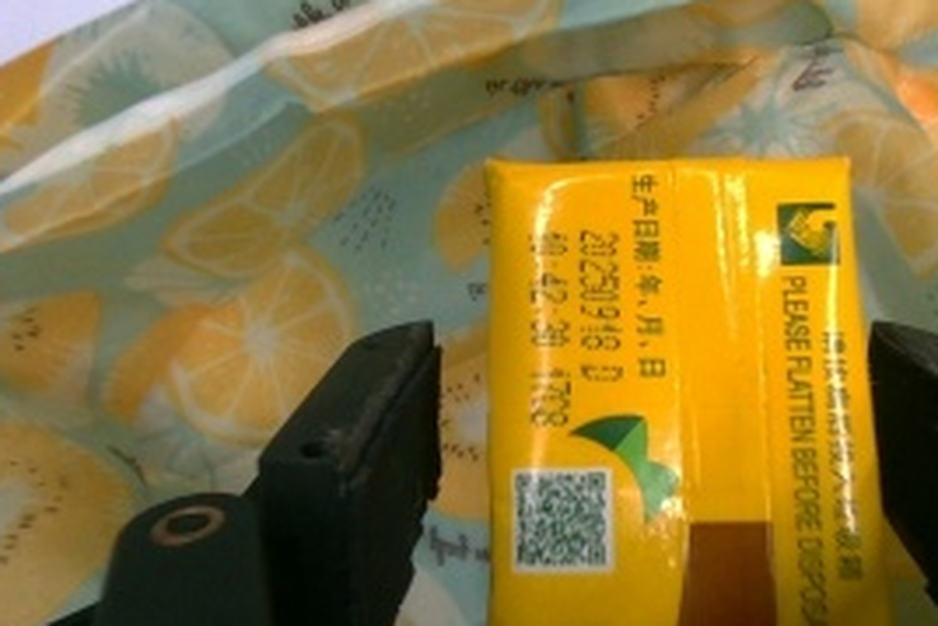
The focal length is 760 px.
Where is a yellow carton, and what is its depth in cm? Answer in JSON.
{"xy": [691, 596], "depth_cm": 7.7}
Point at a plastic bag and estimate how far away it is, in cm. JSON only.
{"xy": [180, 204], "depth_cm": 12.9}
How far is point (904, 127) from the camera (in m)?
0.132
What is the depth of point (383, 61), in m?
0.123
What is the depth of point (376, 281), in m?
0.183
